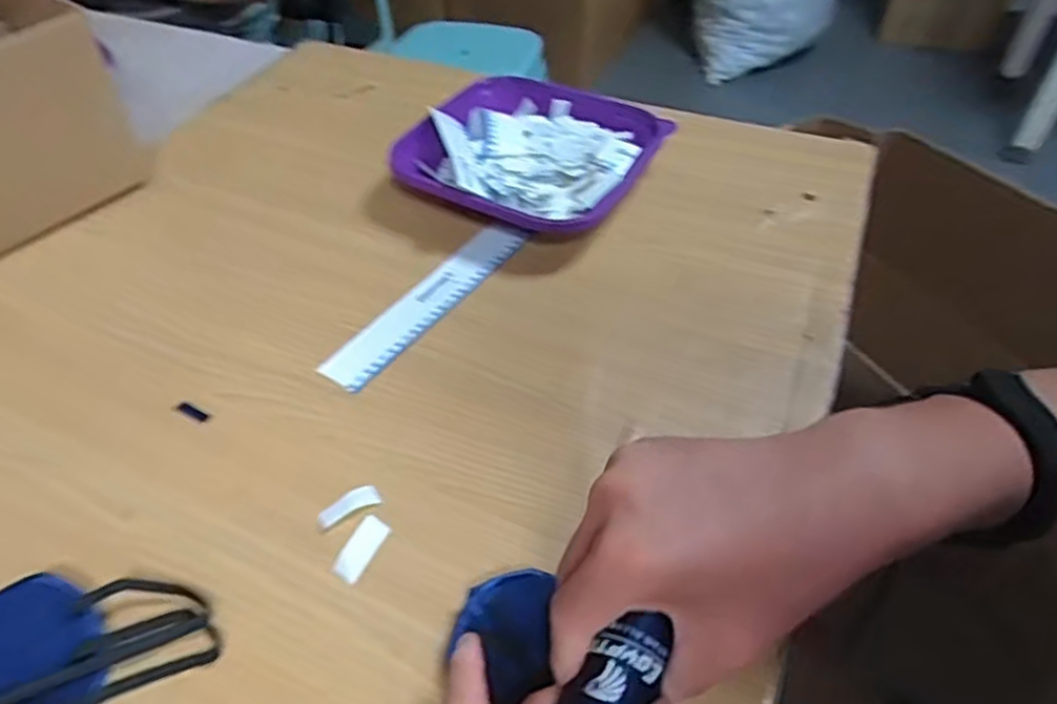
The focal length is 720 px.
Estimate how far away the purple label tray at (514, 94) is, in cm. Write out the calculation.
Edges: (388, 166), (675, 128)
Physical size ~ 23.8 cm
Apparent size = sqrt((675 - 388)**2 + (166 - 128)**2) = 290 px
Distance from the camera = focal length * physical size / apparent size = 720 * 23.8 / 290 = 59.1 cm
